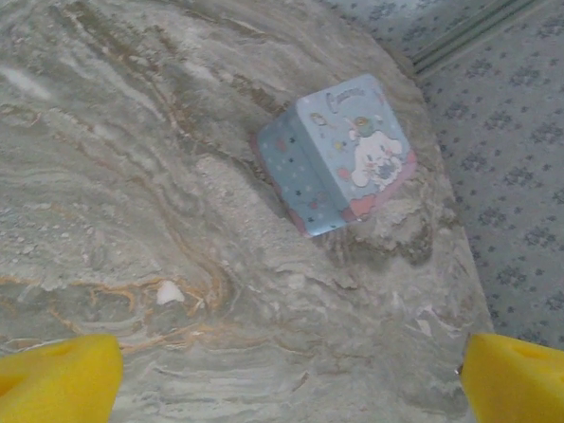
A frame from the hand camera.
**Question:** Depth reading at the surface at 150,3?
(A) 127.8 centimetres (B) 34.7 centimetres (C) 82.8 centimetres (D) 53.6 centimetres
**Answer:** B

**Question:** What depth would a depth sensor at the camera report for the surface at 61,183?
(A) 46.6 centimetres (B) 86.6 centimetres (C) 161.0 centimetres (D) 25.1 centimetres
**Answer:** D

**Question:** How far would I have to move to get from the surface at 21,291 to the surface at 154,179 in a straight line?
(A) 12.2 centimetres (B) 5.4 centimetres (C) 8.1 centimetres
**Answer:** A

**Question:** Estimate the distance that separates the surface at 87,109 and the surface at 267,191.
(A) 8.7 centimetres (B) 4.3 centimetres (C) 2.1 centimetres (D) 17.6 centimetres
**Answer:** D

**Question:** Check whether the distance from the camera to the surface at 87,109 is below 10 centimetres.
(A) Yes (B) No
**Answer:** B

**Question:** Estimate depth: the surface at 154,179.
(A) 19.9 centimetres (B) 30.0 centimetres
**Answer:** B

**Question:** What distance is there between the surface at 150,3 and the surface at 61,183?
(A) 40.9 centimetres (B) 20.3 centimetres (C) 82.5 centimetres (D) 10.1 centimetres
**Answer:** B

**Question:** Which of the two, the surface at 457,238 or the surface at 267,191, is further from the camera?
(A) the surface at 457,238 (B) the surface at 267,191
**Answer:** A

